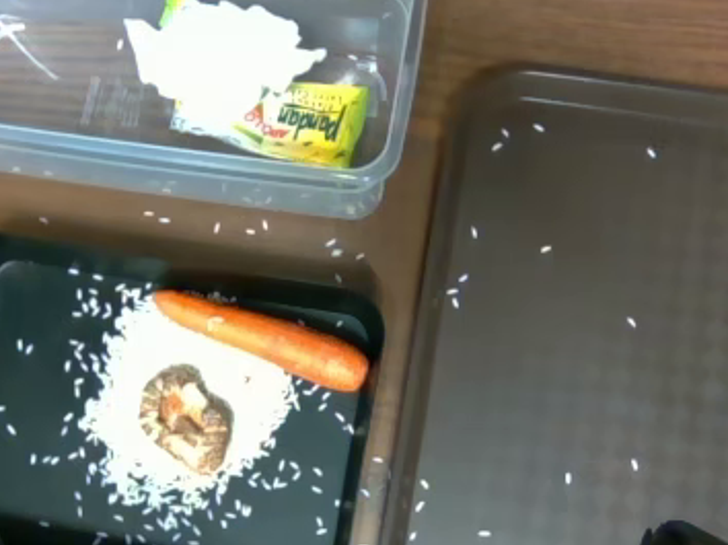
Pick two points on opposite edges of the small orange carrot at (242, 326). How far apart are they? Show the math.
Physical size: about 13.8 cm
Endpoints: (156, 292), (364, 375)
Apparent size = sqrt((364 - 156)^2 + (375 - 292)^2) = 224 px
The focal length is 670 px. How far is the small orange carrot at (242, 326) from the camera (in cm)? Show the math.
Distance = focal length * physical size / apparent size = 670 * 13.8 / 224 = 41.3 cm
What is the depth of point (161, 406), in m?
0.391
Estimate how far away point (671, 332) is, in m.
0.395
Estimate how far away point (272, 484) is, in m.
0.401
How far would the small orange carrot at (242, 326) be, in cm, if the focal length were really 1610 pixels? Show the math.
Distance = focal length * physical size / apparent size = 1610 * 13.8 / 224 = 99.2 cm
